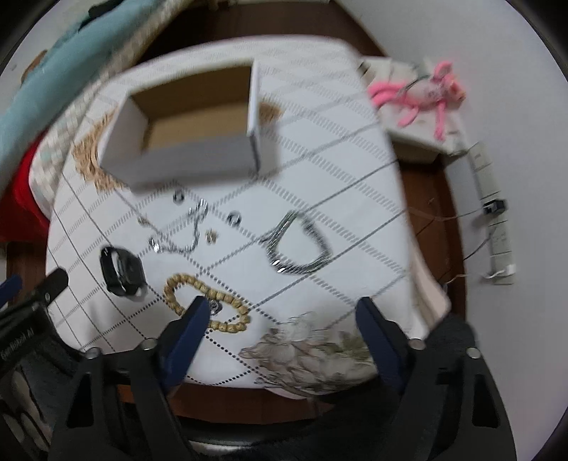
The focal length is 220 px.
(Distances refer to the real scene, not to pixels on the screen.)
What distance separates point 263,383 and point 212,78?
354 millimetres

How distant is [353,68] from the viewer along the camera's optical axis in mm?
270

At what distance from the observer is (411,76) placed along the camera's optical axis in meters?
0.548

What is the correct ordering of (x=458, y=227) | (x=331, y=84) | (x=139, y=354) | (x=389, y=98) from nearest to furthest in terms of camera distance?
1. (x=139, y=354)
2. (x=331, y=84)
3. (x=389, y=98)
4. (x=458, y=227)

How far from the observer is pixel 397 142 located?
1.829ft

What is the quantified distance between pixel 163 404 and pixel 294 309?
17.1 centimetres

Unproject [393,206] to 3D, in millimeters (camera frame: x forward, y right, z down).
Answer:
(225, 126, -39)

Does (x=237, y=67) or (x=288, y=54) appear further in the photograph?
(x=288, y=54)

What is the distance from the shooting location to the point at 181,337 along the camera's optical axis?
7.7 cm

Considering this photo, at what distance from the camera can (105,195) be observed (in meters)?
0.231

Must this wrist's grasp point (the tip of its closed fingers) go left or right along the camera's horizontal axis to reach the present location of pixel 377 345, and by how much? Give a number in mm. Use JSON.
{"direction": "right", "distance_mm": 41}

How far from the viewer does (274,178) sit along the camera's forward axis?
23.2cm

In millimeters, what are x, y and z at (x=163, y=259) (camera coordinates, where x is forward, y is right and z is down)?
(216, -132, 21)

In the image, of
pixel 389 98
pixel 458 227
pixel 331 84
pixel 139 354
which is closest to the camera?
pixel 139 354

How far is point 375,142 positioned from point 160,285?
1.008 feet

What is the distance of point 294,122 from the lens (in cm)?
24.6

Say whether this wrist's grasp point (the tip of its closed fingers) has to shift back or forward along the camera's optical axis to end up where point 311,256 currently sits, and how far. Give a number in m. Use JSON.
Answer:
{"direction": "forward", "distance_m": 0.088}

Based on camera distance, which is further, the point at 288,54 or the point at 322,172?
the point at 288,54

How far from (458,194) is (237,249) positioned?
772 millimetres

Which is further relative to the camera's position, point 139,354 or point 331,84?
point 331,84

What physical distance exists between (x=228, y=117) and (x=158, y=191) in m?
0.129

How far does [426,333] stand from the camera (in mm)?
207

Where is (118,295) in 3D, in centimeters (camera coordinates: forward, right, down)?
(19.7, -19.1, 6.3)

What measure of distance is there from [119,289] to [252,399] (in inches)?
22.04

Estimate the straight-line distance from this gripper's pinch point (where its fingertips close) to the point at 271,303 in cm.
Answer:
8.5

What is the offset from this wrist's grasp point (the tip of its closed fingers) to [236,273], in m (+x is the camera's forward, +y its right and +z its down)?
(0.085, -0.047, -0.004)

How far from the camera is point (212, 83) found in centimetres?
21.1
